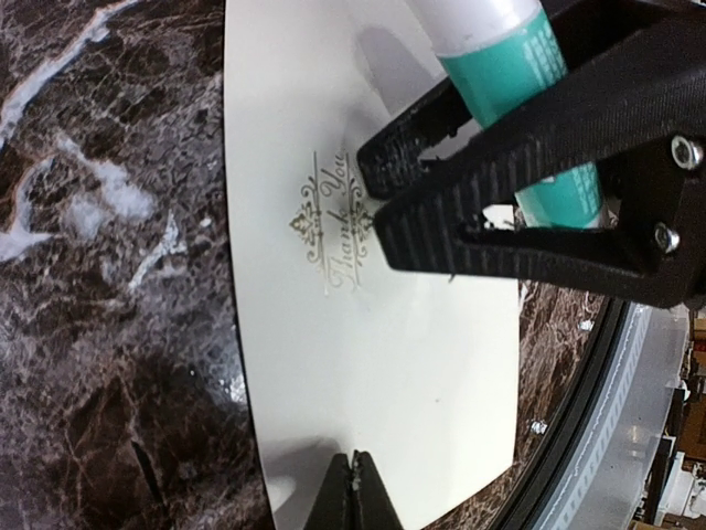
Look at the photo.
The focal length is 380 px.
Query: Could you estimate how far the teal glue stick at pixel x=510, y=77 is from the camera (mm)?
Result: Around 54 mm.
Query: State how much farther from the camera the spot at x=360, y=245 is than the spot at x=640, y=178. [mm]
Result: Around 39 mm.
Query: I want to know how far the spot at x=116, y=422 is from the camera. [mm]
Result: Around 66 mm.
